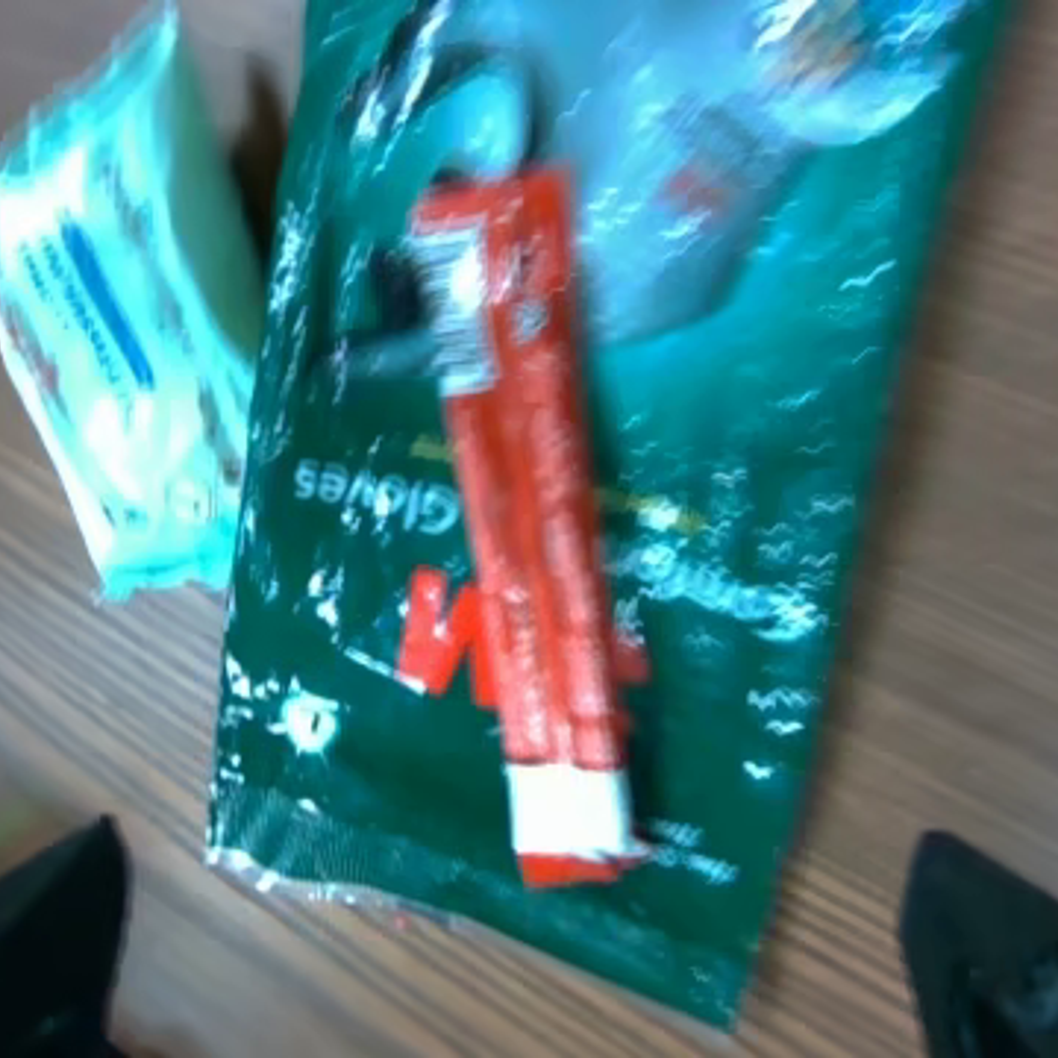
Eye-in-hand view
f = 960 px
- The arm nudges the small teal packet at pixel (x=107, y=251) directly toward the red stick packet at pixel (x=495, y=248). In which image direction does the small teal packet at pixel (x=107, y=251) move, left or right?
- right
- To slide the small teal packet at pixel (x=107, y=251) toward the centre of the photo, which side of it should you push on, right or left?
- left
